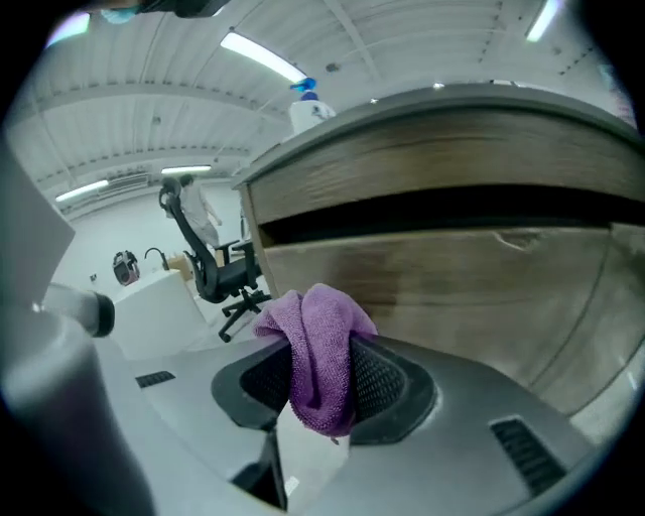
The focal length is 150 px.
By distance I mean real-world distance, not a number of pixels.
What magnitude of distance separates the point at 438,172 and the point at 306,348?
138 mm

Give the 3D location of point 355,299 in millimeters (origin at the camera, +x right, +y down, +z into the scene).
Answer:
(30, 41, 142)

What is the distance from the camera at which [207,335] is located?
1018mm

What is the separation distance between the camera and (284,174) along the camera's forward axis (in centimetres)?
12.8

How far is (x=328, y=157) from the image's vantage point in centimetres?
10.5

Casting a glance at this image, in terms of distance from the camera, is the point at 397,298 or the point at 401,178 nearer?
the point at 401,178

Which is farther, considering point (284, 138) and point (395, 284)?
point (284, 138)

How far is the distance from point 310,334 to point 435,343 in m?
0.123

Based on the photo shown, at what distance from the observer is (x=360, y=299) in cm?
14.0

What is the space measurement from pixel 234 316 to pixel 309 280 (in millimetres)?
1146

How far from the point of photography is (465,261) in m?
0.085

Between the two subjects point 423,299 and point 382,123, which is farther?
point 423,299

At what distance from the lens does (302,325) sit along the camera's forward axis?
0.313 feet

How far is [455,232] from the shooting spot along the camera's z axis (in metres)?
0.084

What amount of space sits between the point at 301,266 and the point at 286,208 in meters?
0.061

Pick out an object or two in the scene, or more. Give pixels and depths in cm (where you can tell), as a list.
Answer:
- purple cloth (319,344): 8.9 cm
- wooden cabinet door (464,292): 9.2 cm
- spray bottle (305,107)

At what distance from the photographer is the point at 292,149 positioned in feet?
0.364

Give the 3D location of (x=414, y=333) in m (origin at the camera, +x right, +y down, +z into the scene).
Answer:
(0.086, 0.072, 0.124)
